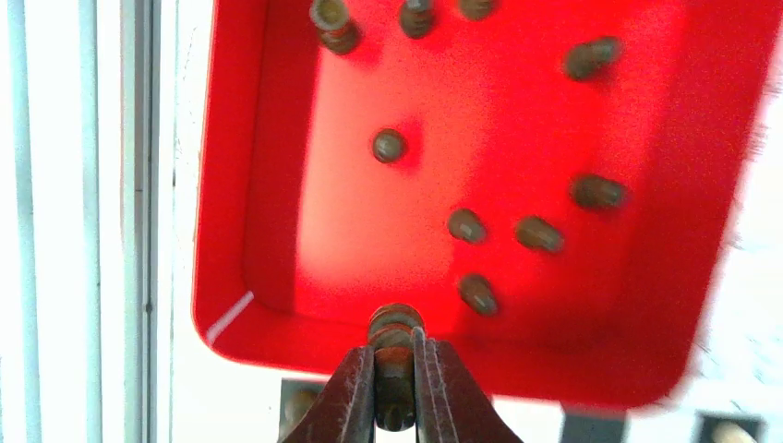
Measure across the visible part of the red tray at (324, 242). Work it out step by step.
Real span: about 18.5 cm
Edges: (203, 168), (729, 206)
Span in the image = sqrt((729 - 203)^2 + (206 - 168)^2) = 527 px
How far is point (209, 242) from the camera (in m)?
0.141
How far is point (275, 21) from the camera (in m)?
0.172
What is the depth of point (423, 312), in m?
0.195
